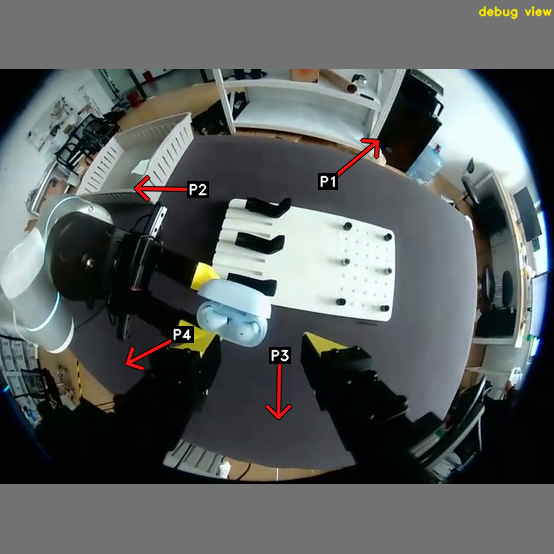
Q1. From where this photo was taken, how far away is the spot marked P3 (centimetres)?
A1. Maybe 22.6 cm.

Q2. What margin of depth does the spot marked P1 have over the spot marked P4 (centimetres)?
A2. Depth difference is 79.5 cm.

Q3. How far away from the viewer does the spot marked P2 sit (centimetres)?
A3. Looks like 23.9 cm.

